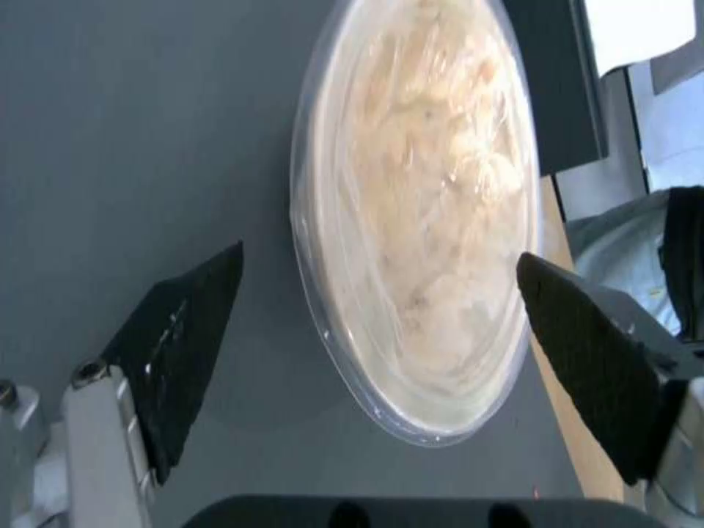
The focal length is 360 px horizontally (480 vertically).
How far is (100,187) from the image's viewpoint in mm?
112

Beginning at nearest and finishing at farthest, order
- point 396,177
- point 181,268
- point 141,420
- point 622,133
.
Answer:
point 141,420, point 181,268, point 396,177, point 622,133

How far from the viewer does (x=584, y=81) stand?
0.341 meters

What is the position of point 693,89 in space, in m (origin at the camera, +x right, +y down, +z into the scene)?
(1.954, -0.760, 1.997)

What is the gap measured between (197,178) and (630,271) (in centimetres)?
124.2

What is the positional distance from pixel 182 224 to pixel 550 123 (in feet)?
1.251

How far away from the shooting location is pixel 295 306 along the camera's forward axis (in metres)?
0.163

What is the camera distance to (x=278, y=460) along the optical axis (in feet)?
0.487

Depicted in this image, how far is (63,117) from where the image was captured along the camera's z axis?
0.106 m

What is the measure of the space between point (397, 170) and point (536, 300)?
0.091 metres

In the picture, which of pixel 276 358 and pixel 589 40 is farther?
pixel 589 40

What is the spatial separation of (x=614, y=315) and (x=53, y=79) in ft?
0.535

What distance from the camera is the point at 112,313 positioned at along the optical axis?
11.1 centimetres

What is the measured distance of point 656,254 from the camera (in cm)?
98.2

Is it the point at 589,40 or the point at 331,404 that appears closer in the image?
the point at 331,404

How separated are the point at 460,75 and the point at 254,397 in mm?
166

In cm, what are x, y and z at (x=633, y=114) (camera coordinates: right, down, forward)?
(178.7, -72.2, 220.1)

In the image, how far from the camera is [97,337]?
4.25 inches

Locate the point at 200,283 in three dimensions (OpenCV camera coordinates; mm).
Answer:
(-40, 3, 96)

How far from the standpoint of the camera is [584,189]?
251.0cm

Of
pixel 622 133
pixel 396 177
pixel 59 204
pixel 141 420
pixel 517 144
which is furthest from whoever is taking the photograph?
pixel 622 133

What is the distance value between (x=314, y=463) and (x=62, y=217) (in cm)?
11.9
